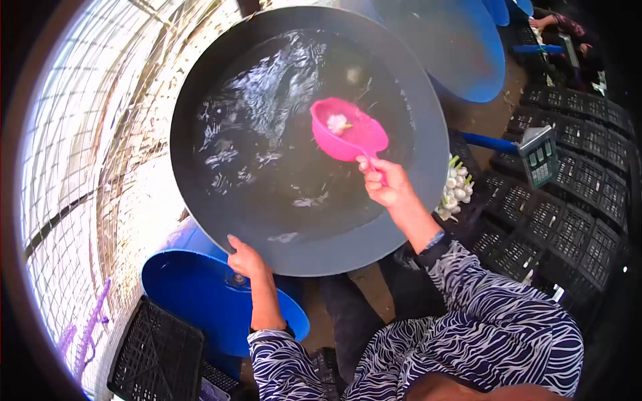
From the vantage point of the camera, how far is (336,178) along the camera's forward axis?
0.546 metres

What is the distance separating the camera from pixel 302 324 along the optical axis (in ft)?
1.778

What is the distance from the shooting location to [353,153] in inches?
17.67

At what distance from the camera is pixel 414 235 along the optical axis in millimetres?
341

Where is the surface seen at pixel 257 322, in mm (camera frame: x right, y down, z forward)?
(-124, 209, 287)

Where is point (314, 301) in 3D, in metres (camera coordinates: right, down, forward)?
(-0.111, 0.681, 1.248)

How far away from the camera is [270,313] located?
0.987 feet

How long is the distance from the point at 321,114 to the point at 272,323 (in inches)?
18.16

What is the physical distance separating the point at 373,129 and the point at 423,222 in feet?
0.905

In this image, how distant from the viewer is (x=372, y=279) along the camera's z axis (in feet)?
3.723

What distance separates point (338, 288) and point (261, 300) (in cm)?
29.9

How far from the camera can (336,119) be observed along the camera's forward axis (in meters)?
0.490

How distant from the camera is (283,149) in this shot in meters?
0.473

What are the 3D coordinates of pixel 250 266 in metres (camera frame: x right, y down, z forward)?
(-0.156, 0.130, 0.361)

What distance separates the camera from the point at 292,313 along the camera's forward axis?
0.522 meters

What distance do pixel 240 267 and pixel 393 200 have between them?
32.6 centimetres

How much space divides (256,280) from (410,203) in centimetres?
31.6

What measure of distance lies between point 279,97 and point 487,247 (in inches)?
45.14
